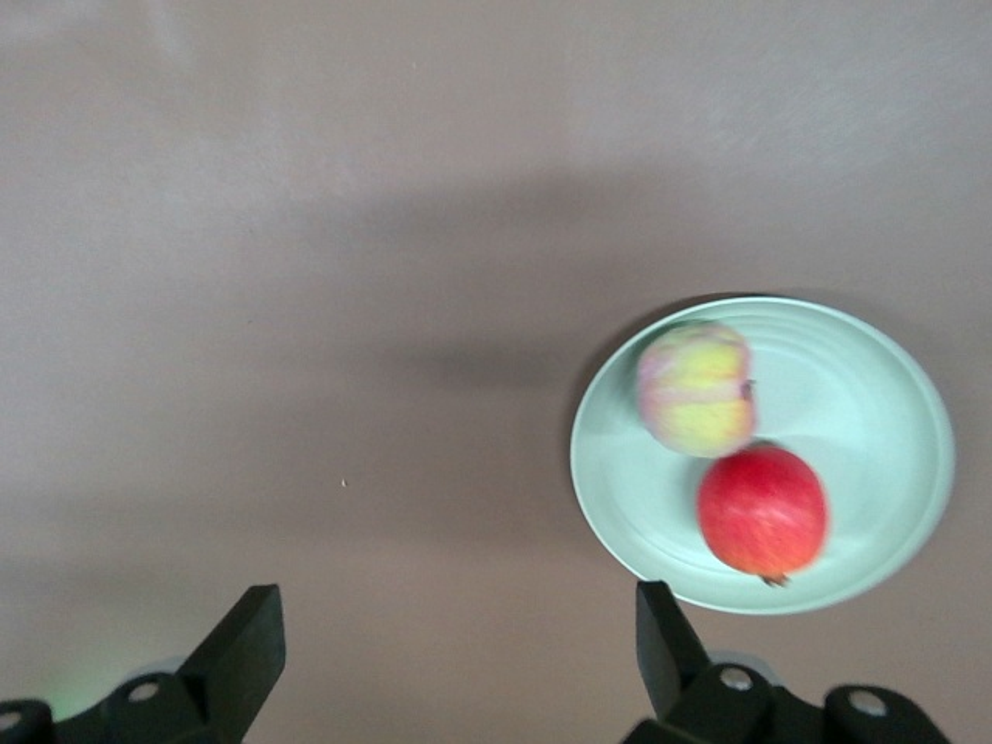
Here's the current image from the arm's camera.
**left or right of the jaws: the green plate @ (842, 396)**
right

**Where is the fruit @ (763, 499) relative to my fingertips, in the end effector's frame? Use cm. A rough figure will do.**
right: 17 centimetres, down: 3 centimetres, forward: 18 centimetres

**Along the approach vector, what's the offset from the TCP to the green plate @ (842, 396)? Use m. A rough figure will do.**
0.21 metres

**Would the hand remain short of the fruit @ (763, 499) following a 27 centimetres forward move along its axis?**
no

